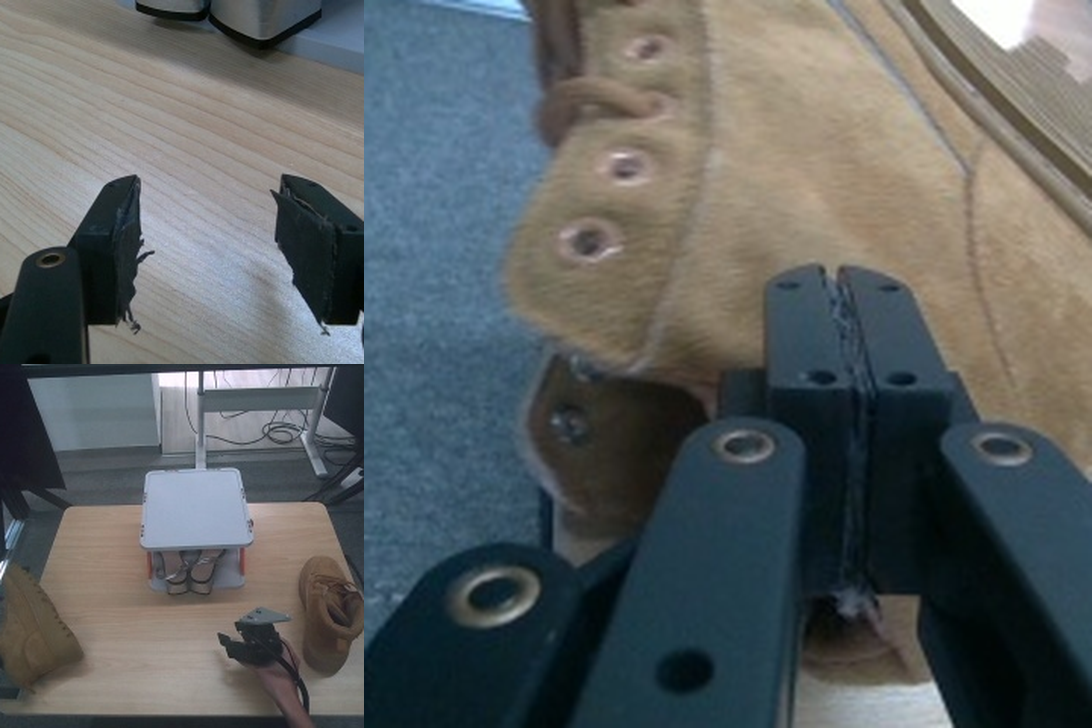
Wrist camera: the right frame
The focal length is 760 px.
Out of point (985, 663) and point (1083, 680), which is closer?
point (1083, 680)

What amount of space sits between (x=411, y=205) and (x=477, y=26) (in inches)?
15.30

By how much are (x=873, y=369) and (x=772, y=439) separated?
1.7 cm

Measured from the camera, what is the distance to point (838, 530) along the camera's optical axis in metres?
0.09

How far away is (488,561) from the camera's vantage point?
65 millimetres

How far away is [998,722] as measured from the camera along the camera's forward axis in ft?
0.23

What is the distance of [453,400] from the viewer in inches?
34.14

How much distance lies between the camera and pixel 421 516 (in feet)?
2.60

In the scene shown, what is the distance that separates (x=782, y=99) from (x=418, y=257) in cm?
89.6

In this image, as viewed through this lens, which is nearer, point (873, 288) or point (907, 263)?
point (873, 288)

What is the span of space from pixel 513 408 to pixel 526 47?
64.3 cm

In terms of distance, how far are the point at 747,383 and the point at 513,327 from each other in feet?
2.88

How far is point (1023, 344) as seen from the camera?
143 mm

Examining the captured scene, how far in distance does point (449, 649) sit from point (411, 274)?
961 mm

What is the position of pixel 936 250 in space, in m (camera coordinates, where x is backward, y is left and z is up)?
(-0.147, -0.041, 0.022)

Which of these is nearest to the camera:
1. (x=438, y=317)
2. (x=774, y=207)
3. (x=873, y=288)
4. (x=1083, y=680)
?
(x=1083, y=680)

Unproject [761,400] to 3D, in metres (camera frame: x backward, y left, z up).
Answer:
(-0.095, -0.004, -0.004)

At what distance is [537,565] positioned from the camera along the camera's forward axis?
6.5cm

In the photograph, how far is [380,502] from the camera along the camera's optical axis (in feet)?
2.60

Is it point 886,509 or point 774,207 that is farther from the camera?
point 774,207

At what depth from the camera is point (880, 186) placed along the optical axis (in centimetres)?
14.8

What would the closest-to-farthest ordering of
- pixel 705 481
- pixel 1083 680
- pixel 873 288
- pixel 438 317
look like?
pixel 1083 680 < pixel 705 481 < pixel 873 288 < pixel 438 317

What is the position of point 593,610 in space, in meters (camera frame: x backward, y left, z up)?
(-0.066, 0.011, -0.021)
